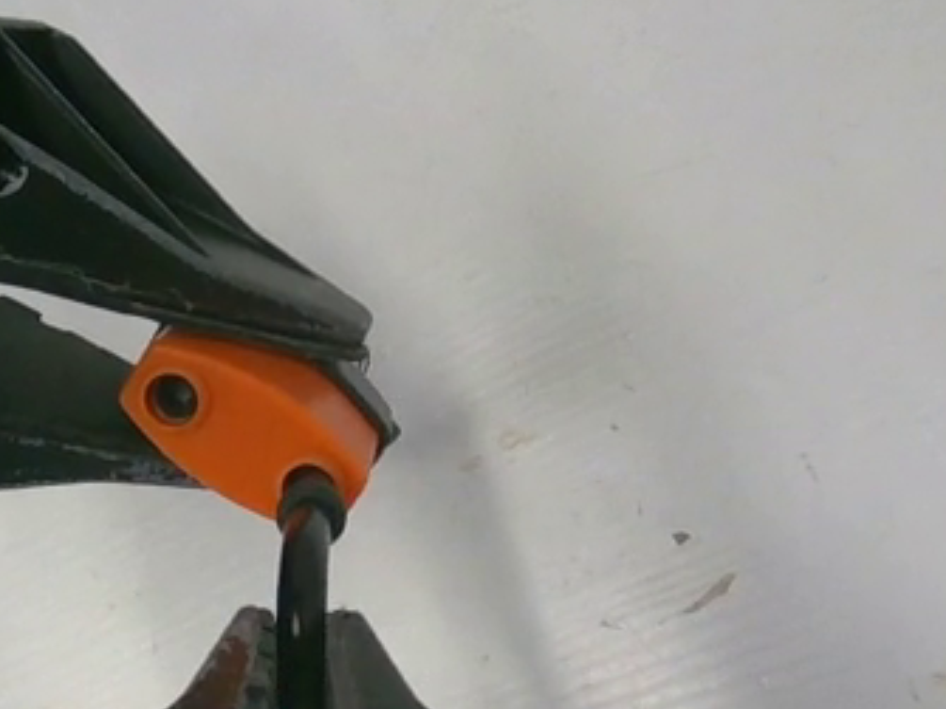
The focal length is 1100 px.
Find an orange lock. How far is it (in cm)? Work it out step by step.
Location: (244, 413)
Edges: (136, 364), (365, 479)
Size in the image = sqrt((365 - 136)^2 + (479 - 364)^2) = 256 px
Actual size ≈ 4.0 cm
Distance = focal length * actual size / size in the image = 1100 * 4.0 / 256 = 17.2 cm
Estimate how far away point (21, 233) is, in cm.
15.1
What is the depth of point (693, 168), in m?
0.309
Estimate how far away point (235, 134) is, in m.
0.365
